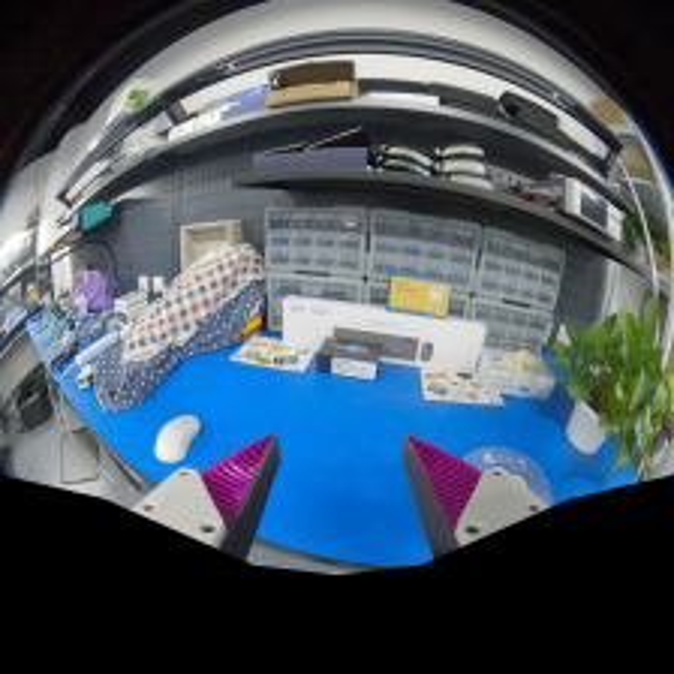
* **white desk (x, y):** White desk not visible.
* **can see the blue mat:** Yes.
